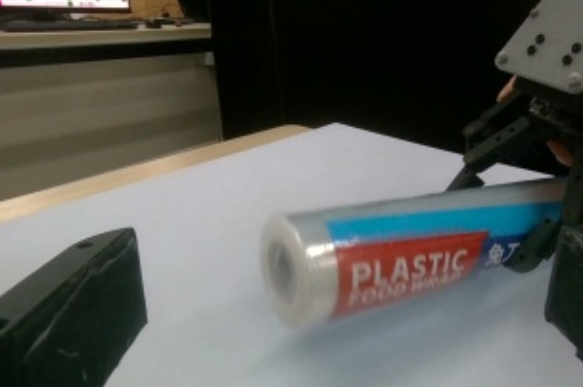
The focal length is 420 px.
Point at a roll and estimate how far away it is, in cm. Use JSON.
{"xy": [357, 257], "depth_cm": 20.5}
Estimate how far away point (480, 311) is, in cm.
29.1
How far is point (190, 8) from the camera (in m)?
1.855
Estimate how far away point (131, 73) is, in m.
1.576
